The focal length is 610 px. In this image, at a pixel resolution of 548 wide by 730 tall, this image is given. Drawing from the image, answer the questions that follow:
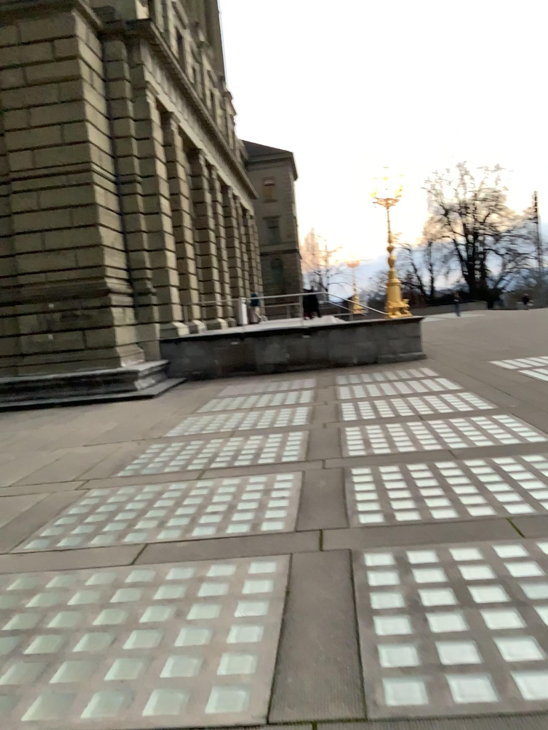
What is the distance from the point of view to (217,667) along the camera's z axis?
2.85 metres

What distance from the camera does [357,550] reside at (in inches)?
160

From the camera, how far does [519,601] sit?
3139 millimetres

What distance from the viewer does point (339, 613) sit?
3.22 meters

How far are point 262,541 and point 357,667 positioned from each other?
5.55 feet

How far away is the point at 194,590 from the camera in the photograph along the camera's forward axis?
370 centimetres

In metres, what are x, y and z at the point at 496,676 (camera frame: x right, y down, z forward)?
(0.95, 1.36, 2.59)

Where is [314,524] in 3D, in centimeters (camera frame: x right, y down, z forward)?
(31, 128, 464)

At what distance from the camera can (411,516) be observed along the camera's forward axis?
4.68 metres

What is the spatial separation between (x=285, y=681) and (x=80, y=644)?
1172 millimetres

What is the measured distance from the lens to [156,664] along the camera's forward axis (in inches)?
115

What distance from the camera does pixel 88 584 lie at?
12.9ft

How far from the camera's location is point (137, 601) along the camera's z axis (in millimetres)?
3609

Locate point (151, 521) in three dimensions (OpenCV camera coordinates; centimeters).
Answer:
(-97, 132, 489)

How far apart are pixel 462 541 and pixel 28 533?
10.9 ft
